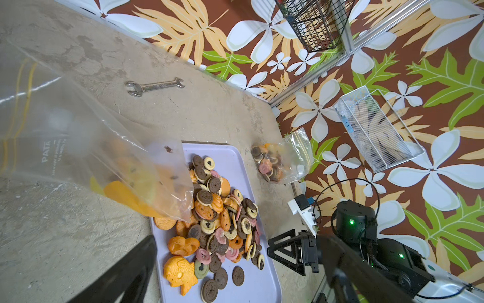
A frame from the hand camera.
approach-axis distance from the gripper tips to the ziploc bag at (59, 157):
130 mm
axial distance tip to the tray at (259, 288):
144 mm
left/right shift for the ziploc bag at (59, 157):
left by 236 mm
required lateral move for the tray:
right
